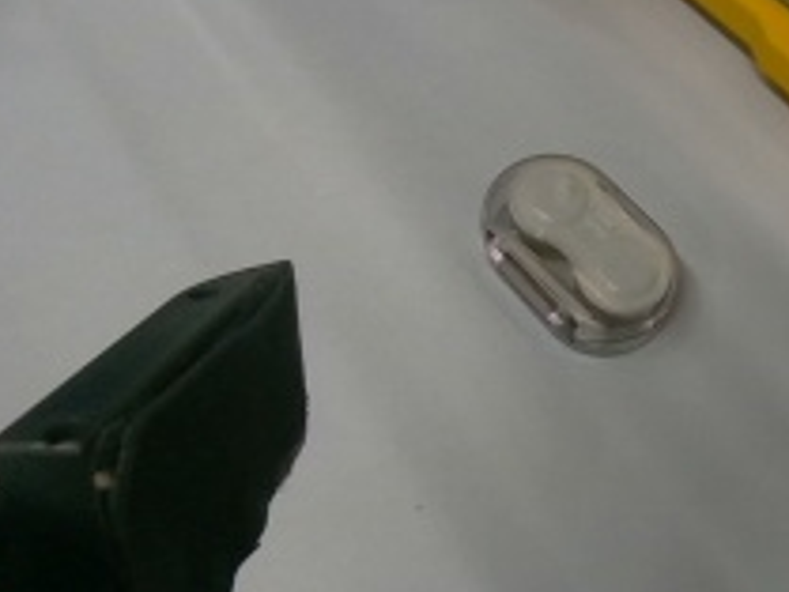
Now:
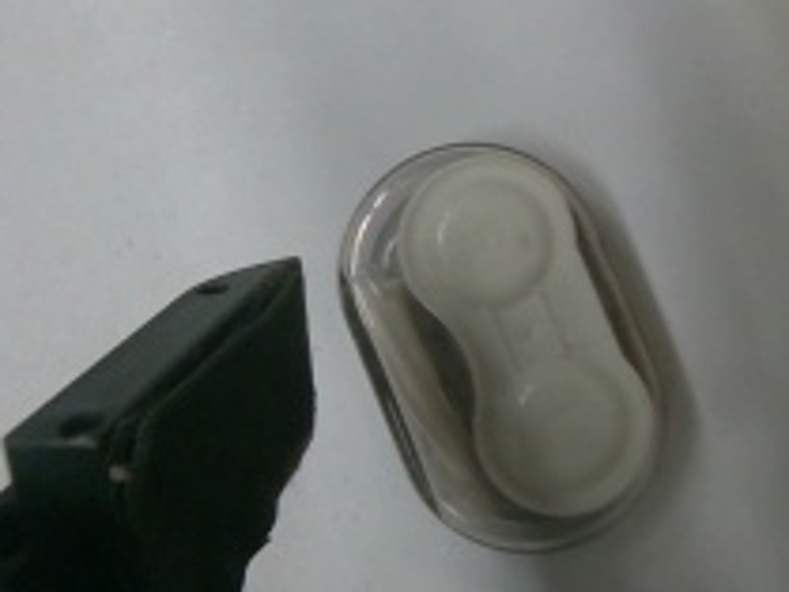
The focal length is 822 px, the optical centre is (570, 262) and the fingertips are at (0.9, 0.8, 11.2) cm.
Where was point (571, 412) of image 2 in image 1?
[625, 257]
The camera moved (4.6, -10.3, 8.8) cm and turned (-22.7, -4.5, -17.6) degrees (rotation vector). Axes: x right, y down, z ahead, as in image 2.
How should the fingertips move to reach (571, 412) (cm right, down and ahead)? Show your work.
Same point in image 1: (625, 257)
Lens distortion: small
With the camera's turn undone = (625, 257) rotated by (22.7, 4.5, 17.6) degrees = (749, -54)
Parallax in y = -54 - 412 = -466 px
Pixels from centre = -54 - 262 = -316 px
Depth = (focal length * move down - pixels from centre * move ahead) / parallax = (822 * (-10.3) - (-316) * 8.8) / (-466) = (-8466.6 - (-2780.8)) / (-466) = -5685.8 / (-466) = 12.2 cm
Right of the camera = (x - centre x) * depth / focal length = (571 - 570) * 12.2 / 822 = 0.0 cm
Down from the camera = (y - centre y) * depth / focal length = (412 - 262) * 12.2 / 822 = 2.2 cm
From the fingertips = (right, down, depth) - fingertips = (0.0, 2.2, 12.2) - (0.9, 0.8, 11.2) = (-0.9, 1.4, 1.0) cm
Between the fingers? maybe
